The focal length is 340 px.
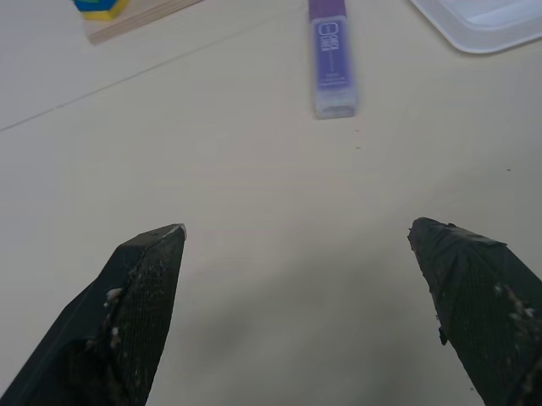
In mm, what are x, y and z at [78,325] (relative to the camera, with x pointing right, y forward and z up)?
(-34, 58, -21)

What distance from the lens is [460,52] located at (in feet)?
0.740

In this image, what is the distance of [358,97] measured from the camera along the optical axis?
223 millimetres

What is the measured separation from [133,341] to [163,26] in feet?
1.101

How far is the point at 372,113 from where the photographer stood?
0.216 m

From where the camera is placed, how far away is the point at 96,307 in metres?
0.061

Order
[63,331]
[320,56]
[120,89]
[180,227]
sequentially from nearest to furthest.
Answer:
[63,331], [180,227], [320,56], [120,89]

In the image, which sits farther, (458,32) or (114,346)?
(458,32)

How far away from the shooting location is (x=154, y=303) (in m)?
0.076

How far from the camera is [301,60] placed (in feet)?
0.837

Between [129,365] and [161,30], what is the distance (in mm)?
335

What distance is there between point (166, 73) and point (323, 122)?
0.153 meters

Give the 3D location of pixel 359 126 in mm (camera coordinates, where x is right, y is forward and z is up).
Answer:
(55, 213, 49)

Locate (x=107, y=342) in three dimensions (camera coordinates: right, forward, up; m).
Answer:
(-0.029, 0.058, -0.024)

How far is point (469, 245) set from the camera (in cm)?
7.6

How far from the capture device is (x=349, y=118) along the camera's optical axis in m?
0.217

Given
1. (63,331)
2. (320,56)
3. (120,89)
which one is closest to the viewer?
(63,331)

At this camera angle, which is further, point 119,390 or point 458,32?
point 458,32

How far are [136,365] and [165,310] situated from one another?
18 mm

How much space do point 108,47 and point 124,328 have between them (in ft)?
1.127

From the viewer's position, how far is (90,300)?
62 millimetres

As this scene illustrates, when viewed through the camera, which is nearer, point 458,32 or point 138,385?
point 138,385

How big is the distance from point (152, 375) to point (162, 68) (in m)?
0.277
